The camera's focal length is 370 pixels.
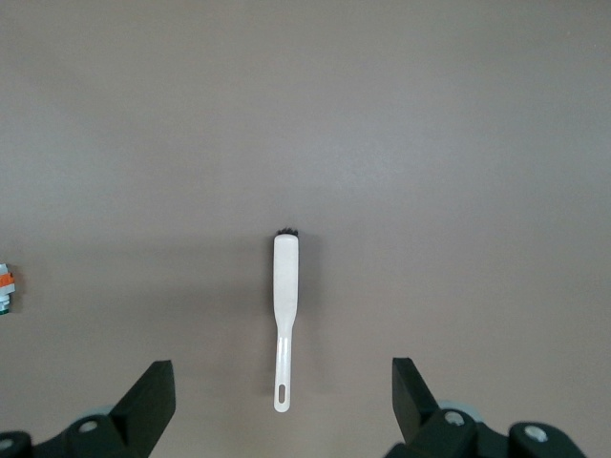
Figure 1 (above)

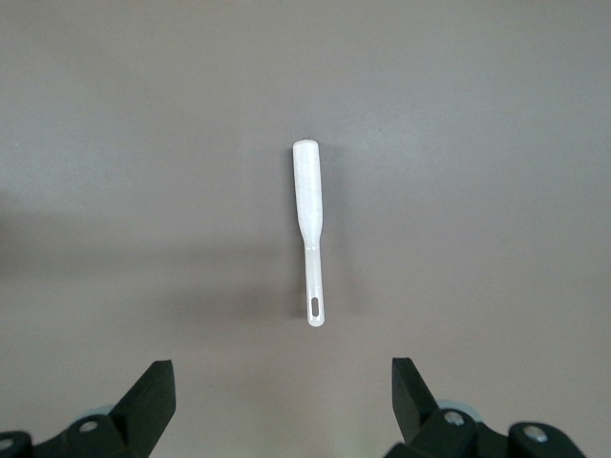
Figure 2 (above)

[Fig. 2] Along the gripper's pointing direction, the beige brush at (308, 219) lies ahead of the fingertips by 41 cm.
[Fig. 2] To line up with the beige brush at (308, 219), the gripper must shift right.
